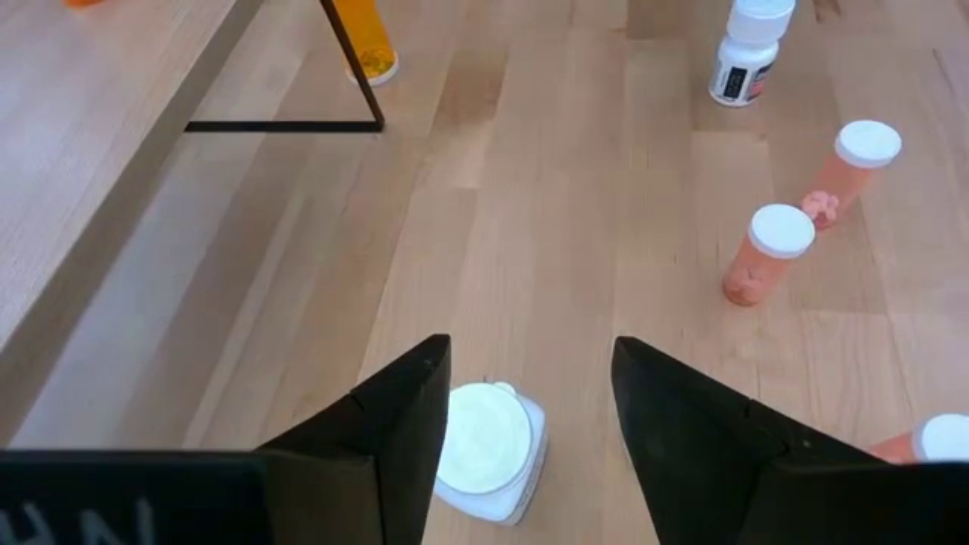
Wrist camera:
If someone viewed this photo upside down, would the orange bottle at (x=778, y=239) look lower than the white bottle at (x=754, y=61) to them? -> no
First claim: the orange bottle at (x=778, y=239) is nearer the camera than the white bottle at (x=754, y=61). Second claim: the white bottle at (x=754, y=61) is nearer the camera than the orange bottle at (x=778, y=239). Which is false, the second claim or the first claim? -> the second claim
